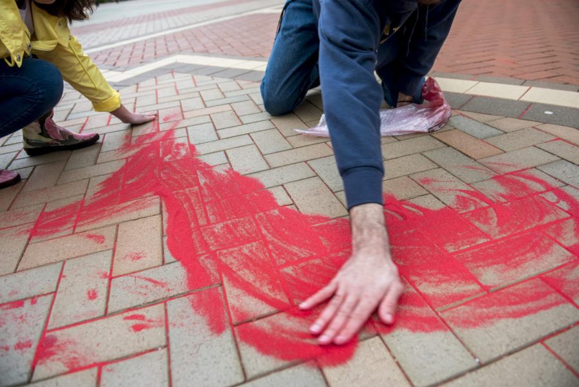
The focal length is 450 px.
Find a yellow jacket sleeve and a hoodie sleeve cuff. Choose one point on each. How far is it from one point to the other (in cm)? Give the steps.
Yellow jacket sleeve: pixel (82, 75), depth ≈ 156.8 cm
Hoodie sleeve cuff: pixel (363, 185), depth ≈ 93.3 cm
Difference across the image ≈ 95.8 cm
Depth difference = 156.8 − 93.3 = 63.5 cm
Distance = √(difference across the image² + depth difference²) = √(95.8² + 63.5²) = 114.9 cm
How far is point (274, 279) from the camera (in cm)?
99.3
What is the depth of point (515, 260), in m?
0.99
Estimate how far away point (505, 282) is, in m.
0.94
